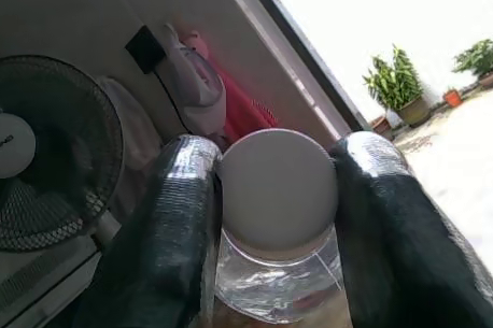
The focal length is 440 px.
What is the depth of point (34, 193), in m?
0.779
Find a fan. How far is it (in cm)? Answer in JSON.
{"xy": [5, 153], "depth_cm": 67.7}
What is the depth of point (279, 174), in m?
0.094
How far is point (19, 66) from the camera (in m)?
0.787
